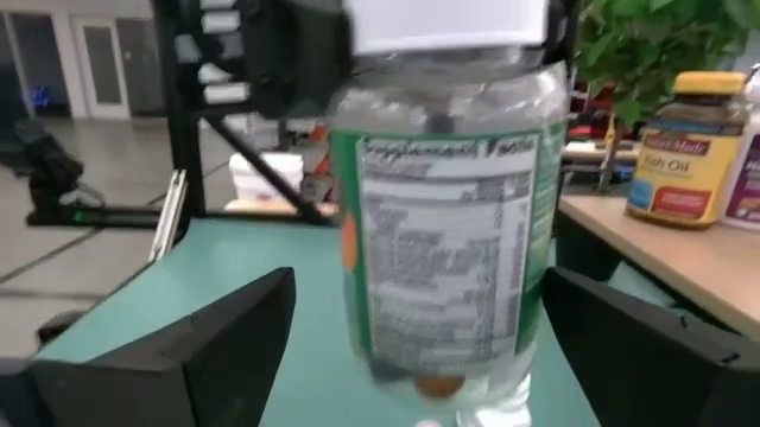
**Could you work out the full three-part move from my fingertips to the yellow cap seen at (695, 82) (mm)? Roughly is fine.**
265 right, 47 up and 260 forward

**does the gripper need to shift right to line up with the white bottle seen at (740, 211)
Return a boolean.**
true

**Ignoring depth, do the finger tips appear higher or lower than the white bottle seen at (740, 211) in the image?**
lower

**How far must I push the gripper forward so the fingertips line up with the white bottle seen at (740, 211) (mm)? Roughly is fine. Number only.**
238

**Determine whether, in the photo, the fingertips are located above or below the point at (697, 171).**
below

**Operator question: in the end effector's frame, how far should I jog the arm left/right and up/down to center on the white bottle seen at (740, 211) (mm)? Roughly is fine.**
323 right and 66 down

